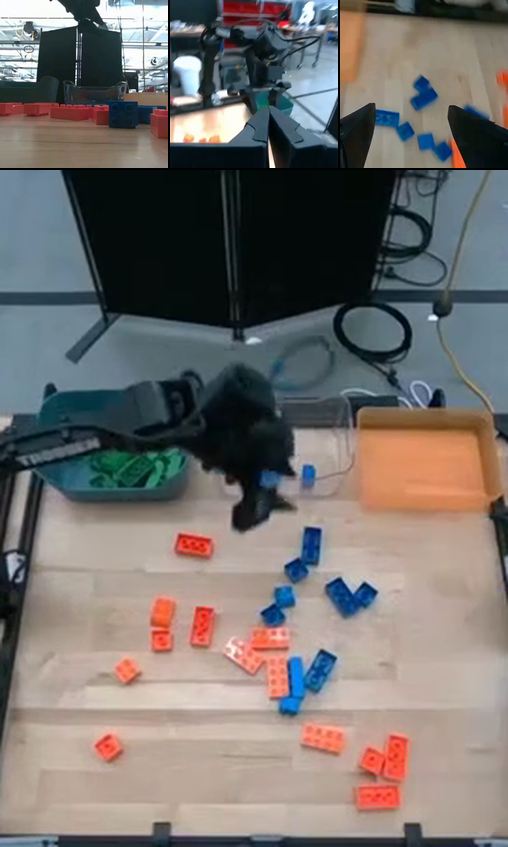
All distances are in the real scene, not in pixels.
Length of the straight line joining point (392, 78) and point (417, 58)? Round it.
Somewhere around 10 cm.
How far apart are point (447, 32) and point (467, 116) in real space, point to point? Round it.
Estimated: 46 cm.
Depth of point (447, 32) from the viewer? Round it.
51 cm or so.
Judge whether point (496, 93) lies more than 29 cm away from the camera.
Yes.
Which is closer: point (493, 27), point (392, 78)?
Point (392, 78) is closer to the camera.
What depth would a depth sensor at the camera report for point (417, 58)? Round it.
Approximately 44 cm.
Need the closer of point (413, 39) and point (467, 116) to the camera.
Pretty sure it's point (467, 116).
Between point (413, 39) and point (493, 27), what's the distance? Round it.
Around 30 cm.
